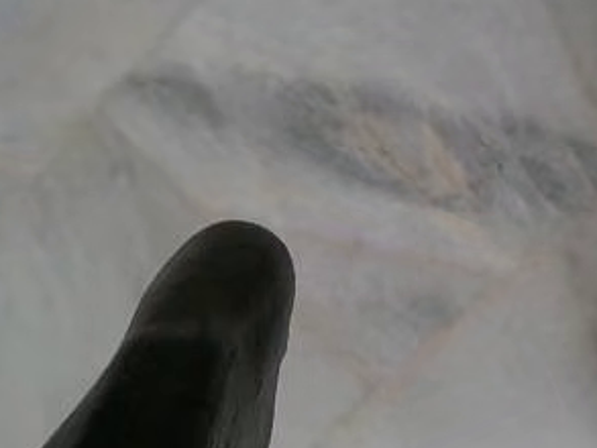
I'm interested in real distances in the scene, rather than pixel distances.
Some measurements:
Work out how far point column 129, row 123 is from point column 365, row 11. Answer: 21 cm.
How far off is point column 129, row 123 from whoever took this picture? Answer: 69 cm.
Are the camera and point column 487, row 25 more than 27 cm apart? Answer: Yes.
